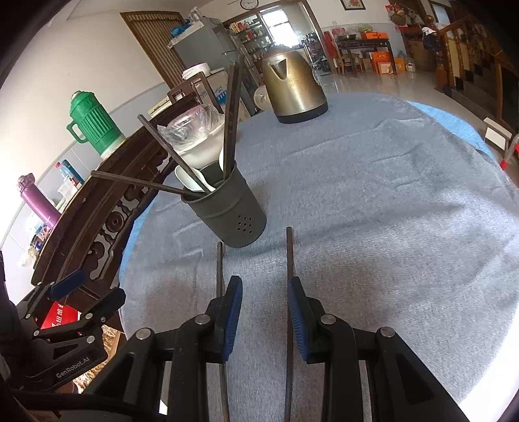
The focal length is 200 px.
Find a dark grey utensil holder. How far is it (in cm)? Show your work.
Position in the image: (231, 211)
Edges: (206, 225), (254, 196)
Apparent size = √((254 - 206)² + (225 - 196)²) = 56 px
Actual size ≈ 7.1 cm
Depth = focal length × actual size / apparent size = 200 × 7.1 / 56 = 25.4 cm
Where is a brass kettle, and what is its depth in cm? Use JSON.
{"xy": [296, 97], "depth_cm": 42.2}
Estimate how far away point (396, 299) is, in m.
0.154
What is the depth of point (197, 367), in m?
0.051
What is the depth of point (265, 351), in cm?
17.7
